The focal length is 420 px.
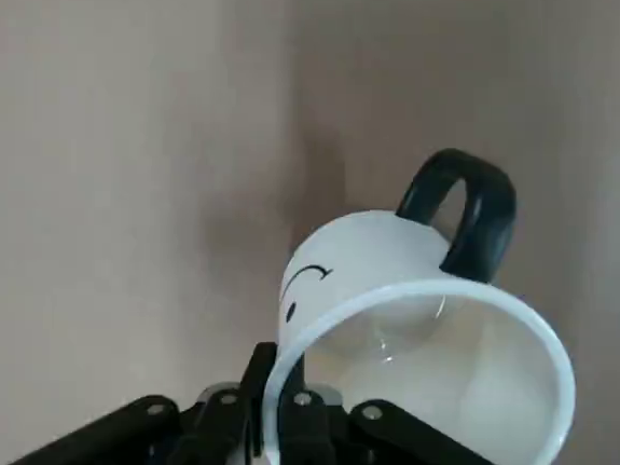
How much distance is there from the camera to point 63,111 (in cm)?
18.8

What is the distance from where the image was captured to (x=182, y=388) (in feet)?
0.746

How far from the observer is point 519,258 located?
218 mm

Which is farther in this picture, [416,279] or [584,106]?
[584,106]

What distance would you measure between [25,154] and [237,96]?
0.103 m

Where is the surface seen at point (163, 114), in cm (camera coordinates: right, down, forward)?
(-6.8, -5.4, 19.1)

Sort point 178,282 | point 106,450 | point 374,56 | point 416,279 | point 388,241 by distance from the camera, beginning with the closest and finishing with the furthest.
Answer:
point 106,450 < point 416,279 < point 388,241 < point 374,56 < point 178,282

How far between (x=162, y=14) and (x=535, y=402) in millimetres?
209

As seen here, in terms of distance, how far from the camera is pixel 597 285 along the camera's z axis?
224mm

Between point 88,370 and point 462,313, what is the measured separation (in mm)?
193

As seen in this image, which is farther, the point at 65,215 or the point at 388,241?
the point at 65,215

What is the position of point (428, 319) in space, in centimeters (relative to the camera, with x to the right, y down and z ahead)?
(5.5, 4.0, 19.5)

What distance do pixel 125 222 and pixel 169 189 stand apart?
28 millimetres

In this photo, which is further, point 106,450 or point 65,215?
point 65,215

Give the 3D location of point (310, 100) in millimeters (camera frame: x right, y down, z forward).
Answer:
(0, -61, 193)

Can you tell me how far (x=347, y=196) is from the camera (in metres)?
0.205

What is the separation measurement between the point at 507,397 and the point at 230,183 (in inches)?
5.71

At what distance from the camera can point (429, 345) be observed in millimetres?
191

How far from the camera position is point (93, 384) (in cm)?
22.4

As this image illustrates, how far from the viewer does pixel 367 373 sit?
19.6 cm

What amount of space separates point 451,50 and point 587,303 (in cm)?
15.3

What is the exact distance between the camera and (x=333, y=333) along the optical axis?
0.672 feet

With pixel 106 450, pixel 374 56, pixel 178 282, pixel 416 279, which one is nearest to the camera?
pixel 106 450
